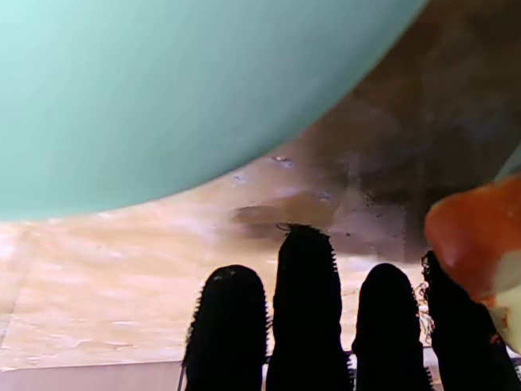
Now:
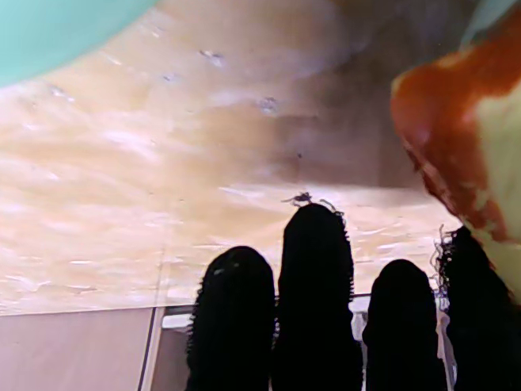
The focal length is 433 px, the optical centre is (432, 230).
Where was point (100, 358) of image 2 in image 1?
out of view
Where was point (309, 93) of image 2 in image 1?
[366, 186]
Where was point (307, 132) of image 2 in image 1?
[359, 216]
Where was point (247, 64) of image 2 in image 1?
[313, 165]
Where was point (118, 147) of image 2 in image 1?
[181, 230]
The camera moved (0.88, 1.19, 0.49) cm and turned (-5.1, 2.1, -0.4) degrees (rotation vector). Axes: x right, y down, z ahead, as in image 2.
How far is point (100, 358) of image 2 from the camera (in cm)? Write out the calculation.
Same point in image 1: out of view, so can't triangulate
Depth: about 35.5 cm
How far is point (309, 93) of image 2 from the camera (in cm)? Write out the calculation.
Same point in image 1: (366, 186)
Lens distortion: small
Without the rotation = (366, 186) rotated by (5.1, -2.1, 0.4) degrees = (349, 146)
Parallax in y = 146 - 93 = 53 px
Pixels from centre = 146 - 230 = -84 px
Depth = (focal length * move down - pixels from centre * move ahead) / parallax = (433 * 1.19 - (-84) * 0.49) / 53 = (515.27 - (-41.16)) / 53 = 556.43 / 53 = 10.5 cm
